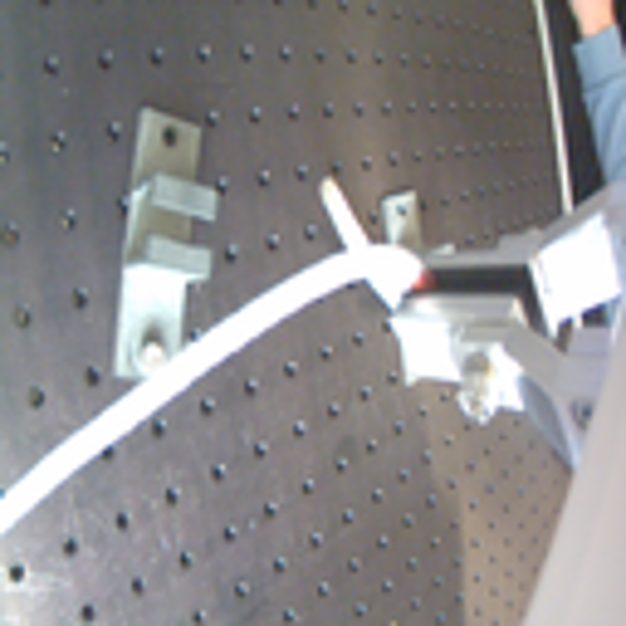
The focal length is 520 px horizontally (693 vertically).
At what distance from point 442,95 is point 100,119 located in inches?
9.46

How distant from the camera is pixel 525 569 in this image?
43.5 cm

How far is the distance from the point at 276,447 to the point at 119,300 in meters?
0.098

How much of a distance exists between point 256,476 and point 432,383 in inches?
5.58

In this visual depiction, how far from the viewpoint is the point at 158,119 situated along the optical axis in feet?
0.710

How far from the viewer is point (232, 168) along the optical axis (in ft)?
0.801

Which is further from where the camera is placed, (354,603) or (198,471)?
(354,603)

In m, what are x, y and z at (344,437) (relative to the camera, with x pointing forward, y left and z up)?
(0.290, -0.020, -0.051)

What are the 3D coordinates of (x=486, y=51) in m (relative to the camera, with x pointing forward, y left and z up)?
(0.390, -0.144, 0.163)

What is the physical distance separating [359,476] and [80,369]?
0.166 metres

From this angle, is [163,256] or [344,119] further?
[344,119]

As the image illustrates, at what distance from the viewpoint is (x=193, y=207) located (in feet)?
0.662

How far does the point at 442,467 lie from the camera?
349mm

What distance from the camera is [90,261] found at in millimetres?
202

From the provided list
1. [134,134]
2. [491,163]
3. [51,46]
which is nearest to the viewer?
[51,46]

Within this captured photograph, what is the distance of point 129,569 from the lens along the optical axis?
0.211 m

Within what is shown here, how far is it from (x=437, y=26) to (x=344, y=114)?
0.117 m

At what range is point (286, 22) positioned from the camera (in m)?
0.263

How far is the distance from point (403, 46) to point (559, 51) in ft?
0.940

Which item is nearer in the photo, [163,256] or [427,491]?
[163,256]

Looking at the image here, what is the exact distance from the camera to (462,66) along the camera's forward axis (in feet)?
1.205

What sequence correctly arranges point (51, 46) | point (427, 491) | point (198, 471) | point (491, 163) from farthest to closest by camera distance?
1. point (491, 163)
2. point (427, 491)
3. point (198, 471)
4. point (51, 46)

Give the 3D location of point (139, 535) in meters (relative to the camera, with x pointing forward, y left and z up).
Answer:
(0.215, 0.075, -0.072)
